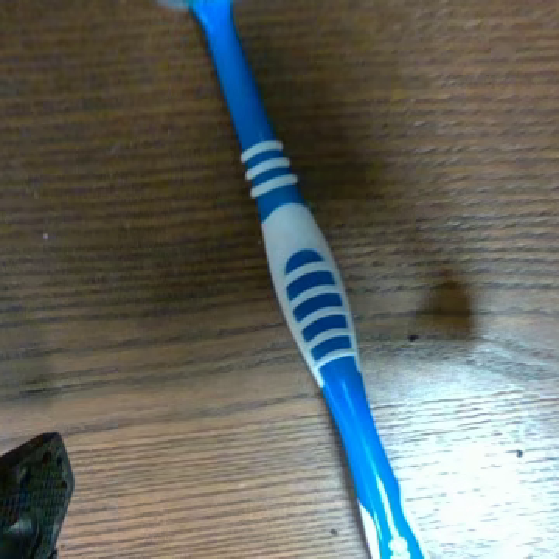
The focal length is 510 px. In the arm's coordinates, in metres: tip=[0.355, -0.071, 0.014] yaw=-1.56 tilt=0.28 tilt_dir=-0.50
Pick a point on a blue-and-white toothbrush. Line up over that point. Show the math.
Blue-and-white toothbrush: pixel (302, 261)
Spot straight below the gripper: (298, 408)
Error right in the image ≈ -0.001 m
Error up in the image ≈ 0.036 m
Image right, in the arm's axes = (cos(yaw), sin(yaw)) = (cos(-1.56), sin(-1.56)) = (0.011, -1.000)
Image up, in the arm's axes = (-sin(yaw), cos(yaw)) = (1.000, 0.011)
Move = error right · image right + error up · image up = -0.001 · (0.011, -1.000) + 0.036 · (1.000, 0.011) = (0.036, 0.001) m
Goal = tip + move = (0.355, -0.071) + (0.036, 0.001) = (0.391, -0.070) m
Length of the move = √(0.036² + 0.001²) = 0.036 m
Lined up to begin with (within 0.02 m)? 0.036 ≥ 0.02, so no
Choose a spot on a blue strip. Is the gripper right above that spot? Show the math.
Blue strip: pixel (322, 302)
Spot straight below the gripper: (298, 408)
Error right in the image ≈ 0.003 m
Error up in the image ≈ 0.028 m
Image right, in the arm's axes = (cos(yaw), sin(yaw)) = (cos(-1.56), sin(-1.56)) = (0.011, -1.000)
Image up, in the arm's axes = (-sin(yaw), cos(yaw)) = (1.000, 0.011)
Move = error right · image right + error up · image up = 0.003 · (0.011, -1.000) + 0.028 · (1.000, 0.011) = (0.028, -0.003) m
Goal = tip + move = (0.355, -0.071) + (0.028, -0.003) = (0.383, -0.074) m
Length of the move = √(0.028² + (-0.003)²) = 0.028 m
Lined up (within 0.02 m)? 0.028 ≥ 0.02, so no
